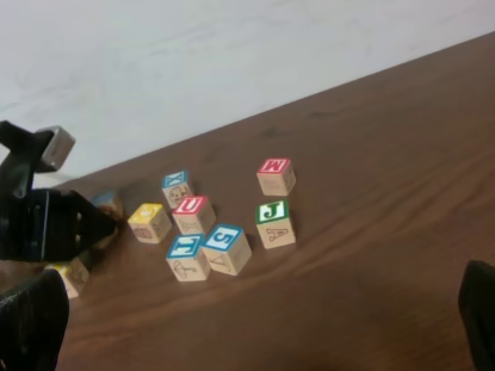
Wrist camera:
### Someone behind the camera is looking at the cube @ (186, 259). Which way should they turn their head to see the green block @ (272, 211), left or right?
right

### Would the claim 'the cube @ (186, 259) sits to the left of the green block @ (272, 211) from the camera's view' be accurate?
yes

